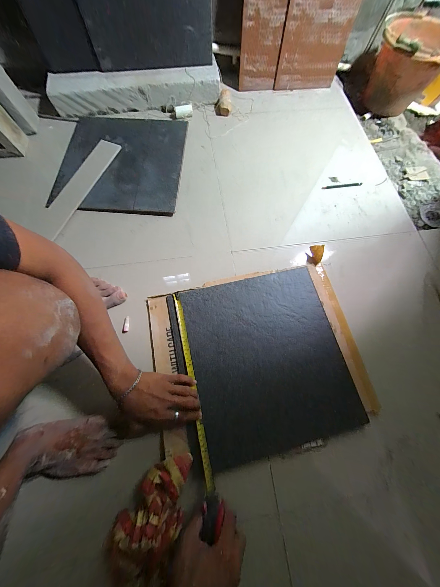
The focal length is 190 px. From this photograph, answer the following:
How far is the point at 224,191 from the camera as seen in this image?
0.668 m

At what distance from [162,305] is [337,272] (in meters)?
0.514

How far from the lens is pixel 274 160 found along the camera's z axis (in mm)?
709

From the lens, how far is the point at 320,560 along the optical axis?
317 millimetres

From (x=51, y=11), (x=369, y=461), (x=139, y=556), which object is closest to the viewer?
(x=139, y=556)

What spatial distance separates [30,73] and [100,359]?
3.987ft

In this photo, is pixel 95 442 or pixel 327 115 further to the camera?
pixel 327 115

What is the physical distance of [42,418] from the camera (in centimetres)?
43.1

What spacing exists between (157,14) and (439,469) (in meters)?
1.526

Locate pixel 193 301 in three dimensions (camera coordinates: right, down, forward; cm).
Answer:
(-6.9, 2.2, 51.3)

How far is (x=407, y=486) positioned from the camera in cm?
38.6

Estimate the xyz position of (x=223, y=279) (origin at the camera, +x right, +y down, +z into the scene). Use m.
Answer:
(0.010, -0.039, 0.542)

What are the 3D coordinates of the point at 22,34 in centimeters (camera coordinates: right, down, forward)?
(-70.3, -92.4, 69.1)

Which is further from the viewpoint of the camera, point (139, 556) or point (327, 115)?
point (327, 115)

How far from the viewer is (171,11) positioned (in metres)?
0.668

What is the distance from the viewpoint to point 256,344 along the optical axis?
480 mm

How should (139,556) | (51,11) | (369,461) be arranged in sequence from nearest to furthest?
(139,556) < (369,461) < (51,11)

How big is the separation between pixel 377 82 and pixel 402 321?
0.951 meters

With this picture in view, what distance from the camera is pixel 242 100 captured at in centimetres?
81.0

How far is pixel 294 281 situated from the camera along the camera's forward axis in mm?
536

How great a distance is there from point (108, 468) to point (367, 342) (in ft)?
2.509

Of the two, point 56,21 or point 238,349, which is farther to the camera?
point 56,21

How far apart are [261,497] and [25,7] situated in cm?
158.0
